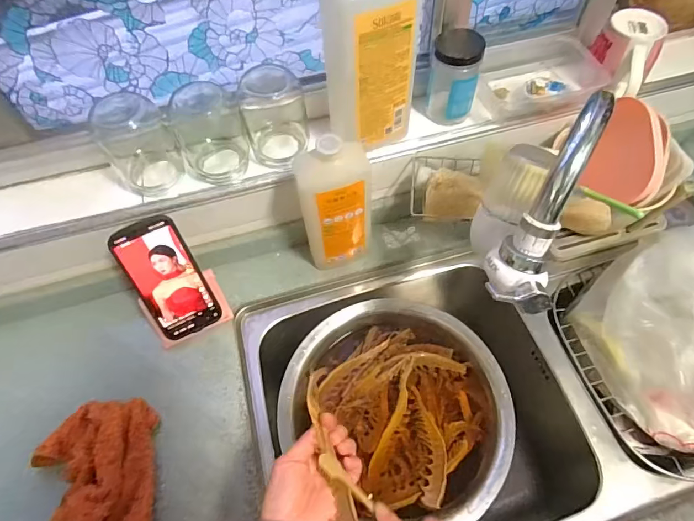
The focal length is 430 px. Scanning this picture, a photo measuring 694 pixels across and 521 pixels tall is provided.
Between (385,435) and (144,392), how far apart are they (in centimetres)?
32.7

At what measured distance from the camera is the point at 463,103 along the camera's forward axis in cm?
57.5

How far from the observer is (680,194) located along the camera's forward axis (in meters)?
0.582

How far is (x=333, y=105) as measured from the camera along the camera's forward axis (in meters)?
0.548

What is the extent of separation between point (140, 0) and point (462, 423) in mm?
627

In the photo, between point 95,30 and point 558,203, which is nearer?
point 558,203

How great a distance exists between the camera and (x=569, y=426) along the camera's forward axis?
1.866ft

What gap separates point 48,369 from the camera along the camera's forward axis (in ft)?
1.943

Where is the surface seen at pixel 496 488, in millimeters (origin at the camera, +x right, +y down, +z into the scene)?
(178, 271, 516)

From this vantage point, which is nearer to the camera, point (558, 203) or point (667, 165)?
point (558, 203)

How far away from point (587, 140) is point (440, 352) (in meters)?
0.383

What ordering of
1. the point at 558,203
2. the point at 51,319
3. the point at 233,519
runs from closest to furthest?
the point at 558,203, the point at 233,519, the point at 51,319

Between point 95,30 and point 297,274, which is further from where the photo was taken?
point 297,274

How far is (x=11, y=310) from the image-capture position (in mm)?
598

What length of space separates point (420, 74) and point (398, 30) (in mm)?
170

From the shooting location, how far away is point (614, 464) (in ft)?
1.689

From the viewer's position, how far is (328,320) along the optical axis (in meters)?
0.618

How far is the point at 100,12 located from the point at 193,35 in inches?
3.62

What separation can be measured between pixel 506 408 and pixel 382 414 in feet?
0.543

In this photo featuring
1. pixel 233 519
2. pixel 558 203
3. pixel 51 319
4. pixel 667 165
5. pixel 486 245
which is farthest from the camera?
pixel 51 319

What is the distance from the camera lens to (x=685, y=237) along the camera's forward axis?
1.697 ft

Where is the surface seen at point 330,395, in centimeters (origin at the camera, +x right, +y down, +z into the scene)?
(-2.2, 18.9, 61.1)

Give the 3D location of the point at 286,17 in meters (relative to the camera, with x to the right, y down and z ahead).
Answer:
(-0.071, -0.290, 0.509)
